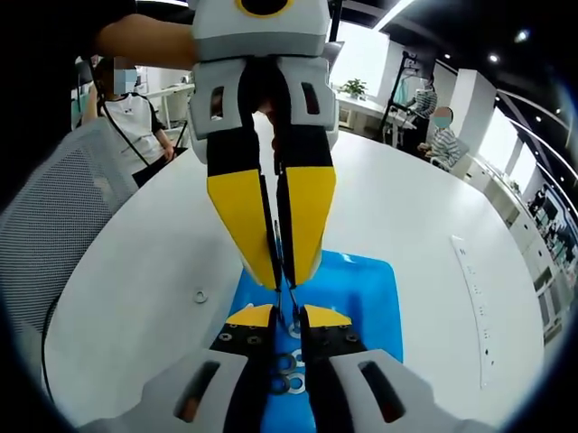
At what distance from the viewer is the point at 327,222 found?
25.5 cm

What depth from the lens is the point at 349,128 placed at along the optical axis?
9.288 feet

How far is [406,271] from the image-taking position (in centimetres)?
21.0

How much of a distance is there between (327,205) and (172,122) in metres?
3.94

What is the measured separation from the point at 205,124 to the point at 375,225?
25.8cm

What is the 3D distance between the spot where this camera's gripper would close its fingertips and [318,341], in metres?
0.06

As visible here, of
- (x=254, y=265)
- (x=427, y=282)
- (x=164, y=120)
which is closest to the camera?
(x=254, y=265)

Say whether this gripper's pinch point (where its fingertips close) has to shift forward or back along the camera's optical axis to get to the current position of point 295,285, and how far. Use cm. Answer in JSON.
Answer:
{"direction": "back", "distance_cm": 5.4}

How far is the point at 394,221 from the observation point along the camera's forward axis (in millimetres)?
280

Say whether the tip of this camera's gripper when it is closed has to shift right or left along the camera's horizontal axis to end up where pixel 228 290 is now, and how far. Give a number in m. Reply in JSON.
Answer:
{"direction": "left", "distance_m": 0.062}

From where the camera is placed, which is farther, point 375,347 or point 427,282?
point 427,282

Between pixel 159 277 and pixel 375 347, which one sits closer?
pixel 375 347

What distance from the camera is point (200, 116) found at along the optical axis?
72mm

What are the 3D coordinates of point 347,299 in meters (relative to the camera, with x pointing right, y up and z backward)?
(0.057, -0.079, -0.173)

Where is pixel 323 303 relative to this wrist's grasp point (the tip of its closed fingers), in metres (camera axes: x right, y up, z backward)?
(0.028, -0.018, -0.043)

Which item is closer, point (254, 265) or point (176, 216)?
point (254, 265)

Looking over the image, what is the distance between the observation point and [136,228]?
0.19m

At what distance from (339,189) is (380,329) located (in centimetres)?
24.0

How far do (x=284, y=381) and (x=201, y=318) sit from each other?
0.291ft

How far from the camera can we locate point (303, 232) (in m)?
0.07

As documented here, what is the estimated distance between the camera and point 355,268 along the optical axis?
155 millimetres

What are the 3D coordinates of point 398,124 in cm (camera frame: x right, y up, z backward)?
(114.1, 100.8, -159.0)

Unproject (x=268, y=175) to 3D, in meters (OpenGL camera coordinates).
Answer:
(-0.037, 0.077, -0.318)

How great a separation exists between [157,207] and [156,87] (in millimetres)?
4564

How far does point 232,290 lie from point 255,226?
126mm

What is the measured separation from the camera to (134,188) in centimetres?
24.5

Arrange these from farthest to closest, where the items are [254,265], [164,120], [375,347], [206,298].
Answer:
1. [164,120]
2. [206,298]
3. [375,347]
4. [254,265]
